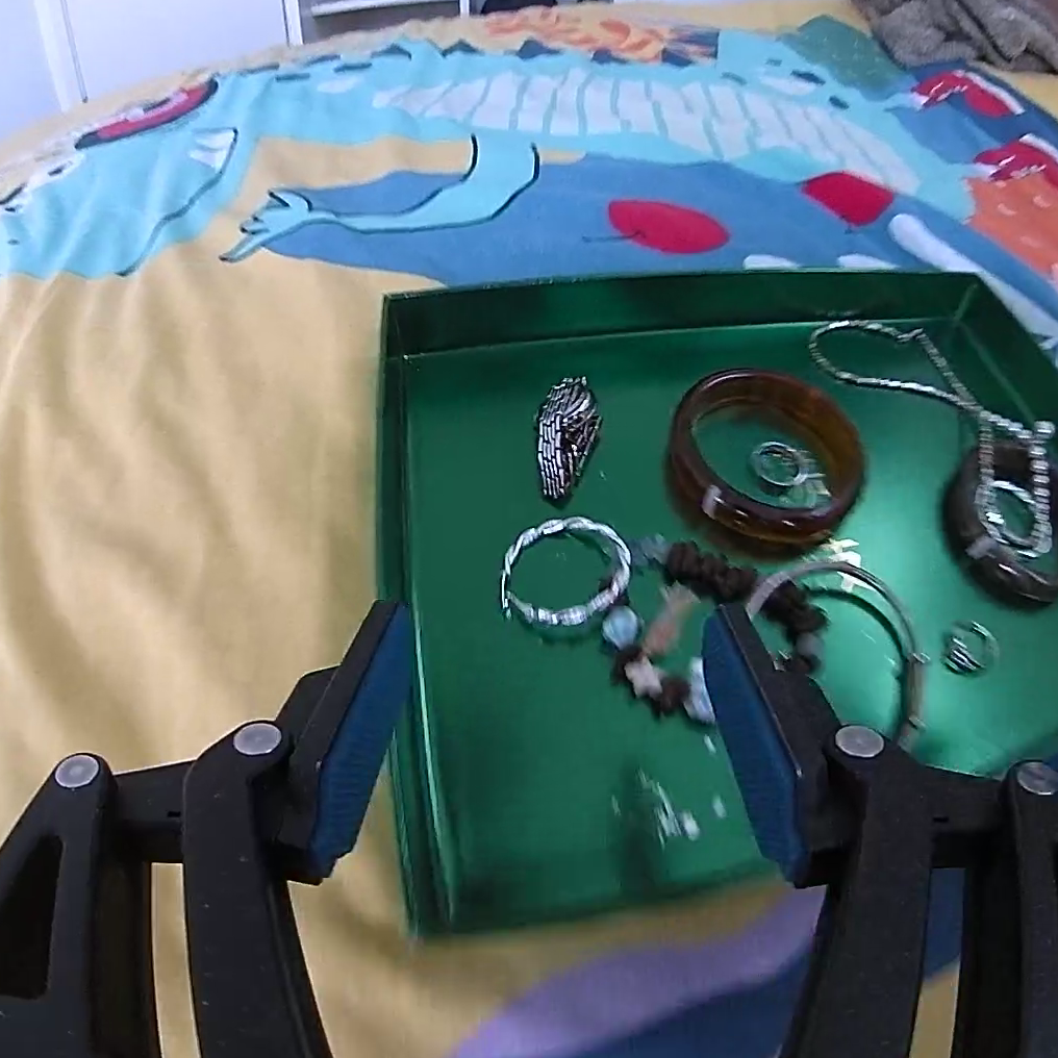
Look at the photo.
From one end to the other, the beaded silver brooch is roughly 5 centimeters.
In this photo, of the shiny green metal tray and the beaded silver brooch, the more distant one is the beaded silver brooch.
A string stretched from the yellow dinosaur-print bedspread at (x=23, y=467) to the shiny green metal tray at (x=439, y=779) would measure 23 centimeters.
